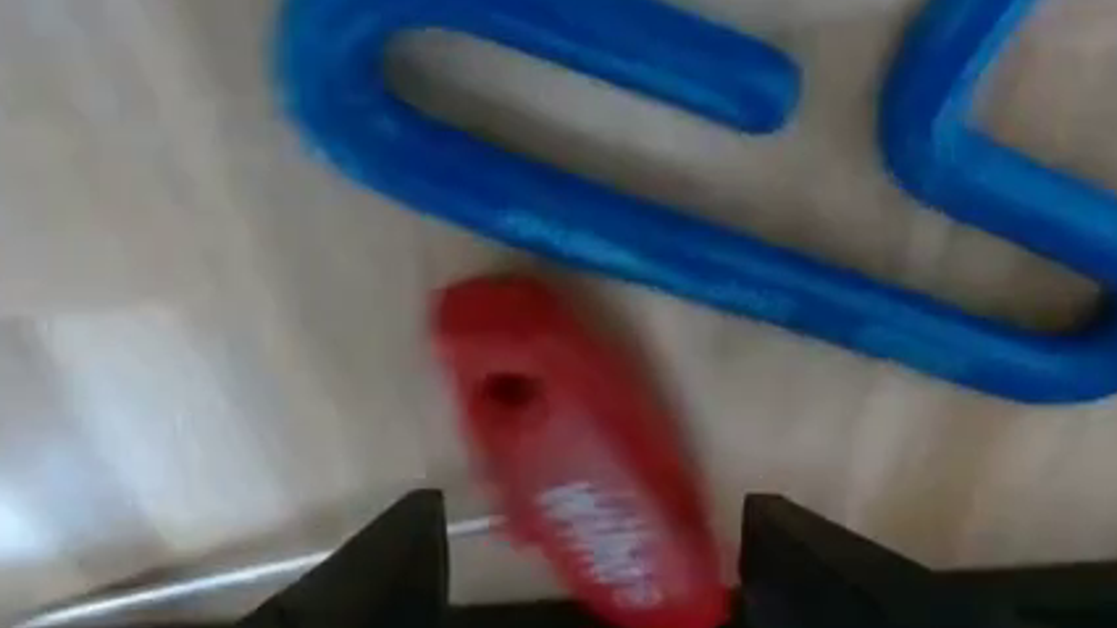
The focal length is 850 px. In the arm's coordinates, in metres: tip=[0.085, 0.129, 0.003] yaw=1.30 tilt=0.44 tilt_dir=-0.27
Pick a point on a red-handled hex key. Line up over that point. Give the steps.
Red-handled hex key: at (574, 479)
Spot straight below the gripper: (596, 491)
Gap right in the image ≈ -0.003 m
Gap up in the image ≈ 0.002 m
Image right, in the arm's axes = (cos(yaw), sin(yaw)) = (cos(1.30), sin(1.30)) = (0.267, 0.964)
Image up, in the arm's axes = (-sin(yaw), cos(yaw)) = (-0.964, 0.267)
Move = gap right × image right + gap up × image up = -0.003 × (0.267, 0.964) + 0.002 × (-0.964, 0.267) = (-0.003, -0.002) m
Target = tip + move = (0.085, 0.129) + (-0.003, -0.002) = (0.082, 0.127) m
Length of the move = √((-0.003)² + (-0.002)²) = 0.004 m
Lined up before the move (within 0.02 m)? 0.004 < 0.02, so yes
